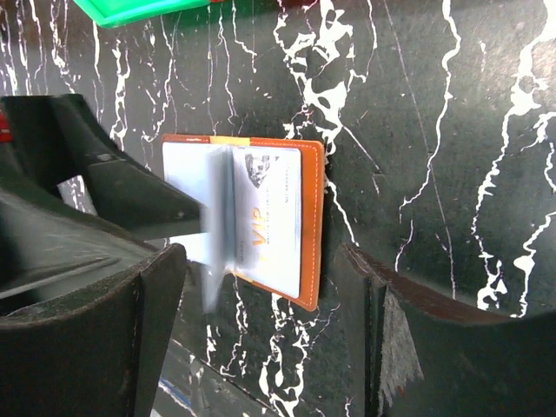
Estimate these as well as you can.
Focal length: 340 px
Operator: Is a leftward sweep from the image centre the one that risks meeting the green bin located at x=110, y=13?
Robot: yes
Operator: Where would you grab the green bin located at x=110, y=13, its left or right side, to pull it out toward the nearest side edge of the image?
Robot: left
